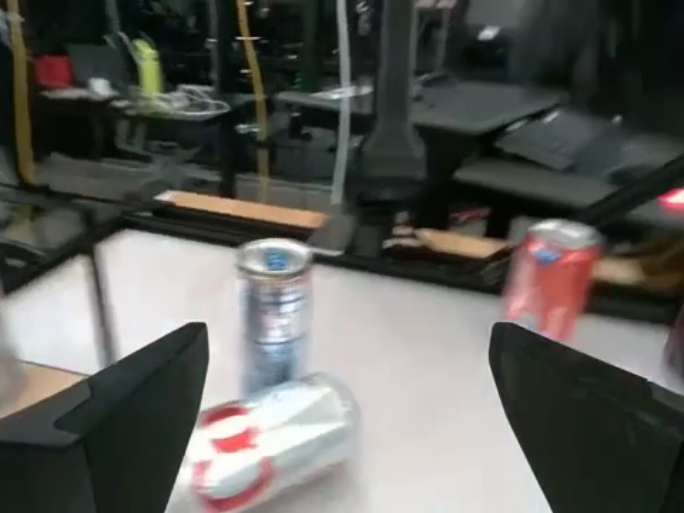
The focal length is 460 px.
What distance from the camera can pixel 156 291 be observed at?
0.518 m

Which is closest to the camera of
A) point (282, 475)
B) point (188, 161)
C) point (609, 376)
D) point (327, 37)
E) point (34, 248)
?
point (609, 376)

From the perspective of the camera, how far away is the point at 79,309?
0.473 meters

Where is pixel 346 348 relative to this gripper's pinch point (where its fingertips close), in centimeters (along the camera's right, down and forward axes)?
(0.3, 7.1, 34.6)

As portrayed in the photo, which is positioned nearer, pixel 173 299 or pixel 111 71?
pixel 173 299

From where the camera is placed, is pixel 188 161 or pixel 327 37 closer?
pixel 327 37

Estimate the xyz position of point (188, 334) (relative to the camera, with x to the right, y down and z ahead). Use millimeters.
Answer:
(-32, 16, 94)

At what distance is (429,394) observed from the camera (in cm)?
40.9

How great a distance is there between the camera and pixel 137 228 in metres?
0.657

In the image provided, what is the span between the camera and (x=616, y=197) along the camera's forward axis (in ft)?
1.617

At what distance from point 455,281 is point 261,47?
2.368 meters

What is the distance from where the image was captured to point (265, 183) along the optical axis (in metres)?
2.587

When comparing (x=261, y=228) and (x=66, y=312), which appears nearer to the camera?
(x=66, y=312)

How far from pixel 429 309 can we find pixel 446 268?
3.26 inches

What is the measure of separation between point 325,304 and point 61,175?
3.072m

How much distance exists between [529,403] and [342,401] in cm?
22.7

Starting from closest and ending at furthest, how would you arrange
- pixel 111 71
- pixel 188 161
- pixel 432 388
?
1. pixel 432 388
2. pixel 111 71
3. pixel 188 161

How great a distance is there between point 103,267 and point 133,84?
1905 mm

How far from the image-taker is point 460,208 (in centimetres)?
88.4

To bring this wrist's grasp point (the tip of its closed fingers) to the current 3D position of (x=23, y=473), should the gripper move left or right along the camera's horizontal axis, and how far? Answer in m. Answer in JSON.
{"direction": "left", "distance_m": 0.034}

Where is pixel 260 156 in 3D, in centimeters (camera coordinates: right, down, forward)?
(-46.8, -56.9, 259.0)

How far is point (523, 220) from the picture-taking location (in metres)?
0.831

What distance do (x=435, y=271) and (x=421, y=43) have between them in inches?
10.38

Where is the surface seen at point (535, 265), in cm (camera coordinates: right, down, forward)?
(17.2, 0.8, 42.9)

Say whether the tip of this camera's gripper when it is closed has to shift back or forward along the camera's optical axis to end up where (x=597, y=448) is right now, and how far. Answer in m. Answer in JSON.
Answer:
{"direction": "back", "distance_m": 0.034}

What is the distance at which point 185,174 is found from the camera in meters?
2.978

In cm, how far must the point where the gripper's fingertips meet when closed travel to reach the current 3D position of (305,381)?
21.8
